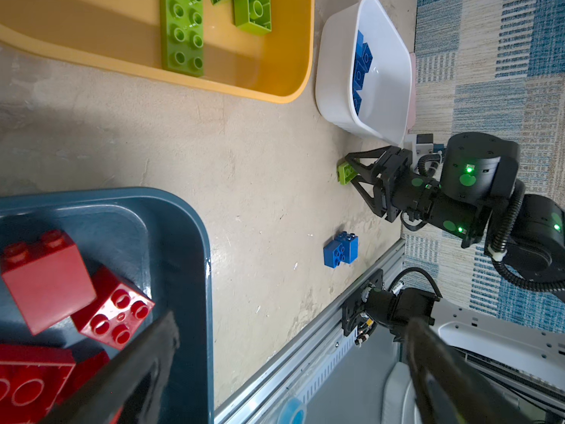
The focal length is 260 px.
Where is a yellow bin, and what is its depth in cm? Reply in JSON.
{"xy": [53, 9], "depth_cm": 15.2}
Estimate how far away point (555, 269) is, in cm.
27.0
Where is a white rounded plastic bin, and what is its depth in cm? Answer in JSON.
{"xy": [380, 121], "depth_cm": 50.1}
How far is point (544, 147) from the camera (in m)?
0.59
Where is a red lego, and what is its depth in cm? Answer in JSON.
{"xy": [46, 277], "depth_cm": 14.0}
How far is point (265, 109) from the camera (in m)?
0.29
